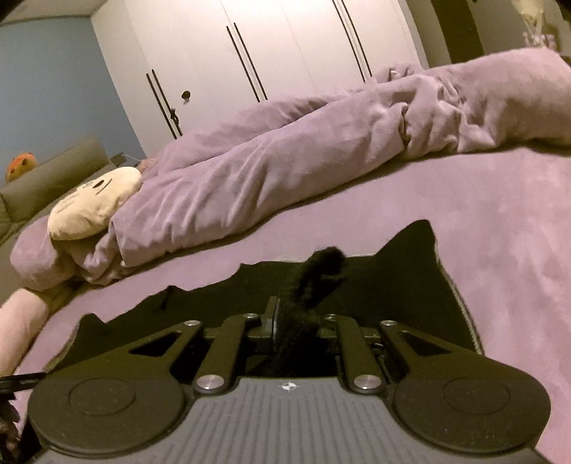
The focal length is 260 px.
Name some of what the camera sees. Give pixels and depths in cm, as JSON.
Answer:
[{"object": "bed", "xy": [500, 221], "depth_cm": 23.7}]

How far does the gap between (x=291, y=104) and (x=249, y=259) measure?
53.9 centimetres

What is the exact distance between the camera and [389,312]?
182 millimetres

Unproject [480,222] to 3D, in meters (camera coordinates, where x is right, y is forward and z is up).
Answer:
(0.224, 0.252, 0.021)

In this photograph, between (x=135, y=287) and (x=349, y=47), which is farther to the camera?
(x=349, y=47)

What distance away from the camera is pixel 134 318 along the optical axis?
342 millimetres

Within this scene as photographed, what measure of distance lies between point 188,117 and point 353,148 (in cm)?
199.7

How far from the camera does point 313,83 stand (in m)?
1.72

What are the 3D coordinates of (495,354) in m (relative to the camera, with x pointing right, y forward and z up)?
(0.153, 0.139, -0.084)

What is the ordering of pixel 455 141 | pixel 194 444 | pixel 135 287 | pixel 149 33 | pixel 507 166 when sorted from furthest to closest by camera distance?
1. pixel 149 33
2. pixel 135 287
3. pixel 455 141
4. pixel 507 166
5. pixel 194 444

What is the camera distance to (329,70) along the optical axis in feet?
5.40

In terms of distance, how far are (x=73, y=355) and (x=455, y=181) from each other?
25.82 inches

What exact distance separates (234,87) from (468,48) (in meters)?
2.78

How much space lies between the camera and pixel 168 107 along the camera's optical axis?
191.0cm

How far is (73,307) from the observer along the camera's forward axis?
0.51 m

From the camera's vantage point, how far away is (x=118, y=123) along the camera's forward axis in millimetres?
1871

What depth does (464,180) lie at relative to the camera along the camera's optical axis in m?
0.33

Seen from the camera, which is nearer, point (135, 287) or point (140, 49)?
point (135, 287)
